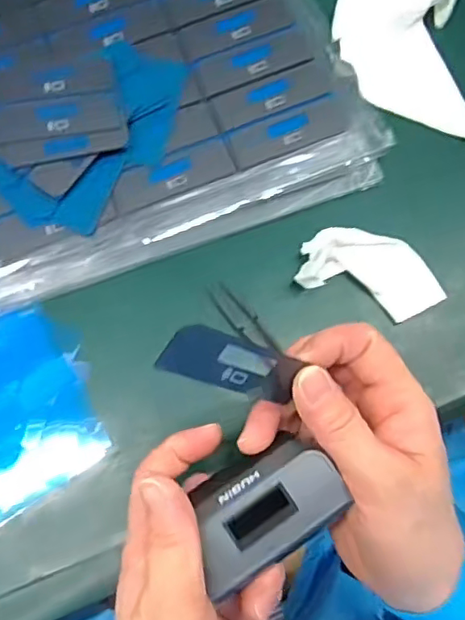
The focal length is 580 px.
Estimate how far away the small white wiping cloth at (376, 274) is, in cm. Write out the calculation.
Endpoints: (302, 245), (446, 298)
True size ~ 8.9 cm
Size in the image = sqrt((446 - 302)**2 + (298 - 245)**2) = 153 px
Distance from the camera = focal length * true size / size in the image = 580 * 8.9 / 153 = 33.7 cm
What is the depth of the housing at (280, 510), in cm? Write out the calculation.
Endpoints: (204, 578), (343, 480)
True size ~ 7.2 cm
Size in the image = sqrt((343 - 204)**2 + (578 - 480)**2) = 170 px
Distance from the camera = focal length * true size / size in the image = 580 * 7.2 / 170 = 24.6 cm
